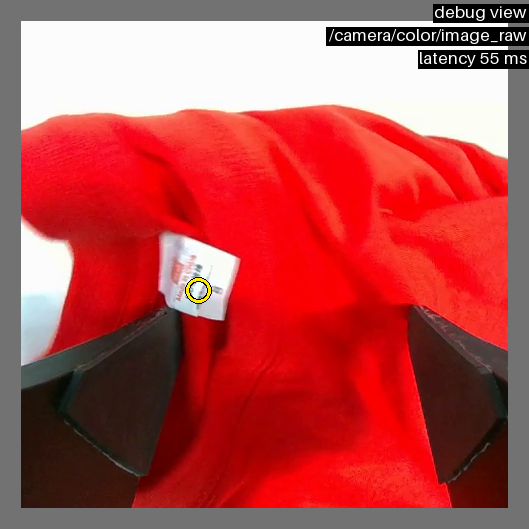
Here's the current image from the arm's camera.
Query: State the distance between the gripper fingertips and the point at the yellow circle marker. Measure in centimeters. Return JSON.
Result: {"estimate_cm": 3.8}
